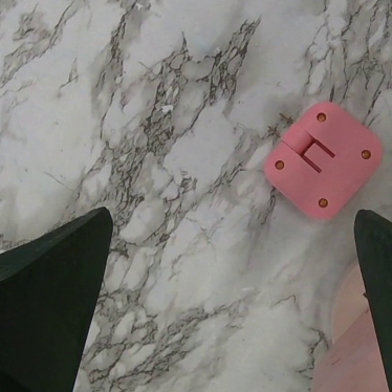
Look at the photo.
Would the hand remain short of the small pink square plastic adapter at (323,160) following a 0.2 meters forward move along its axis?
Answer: No.
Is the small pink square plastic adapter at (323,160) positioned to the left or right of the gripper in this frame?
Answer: Right.
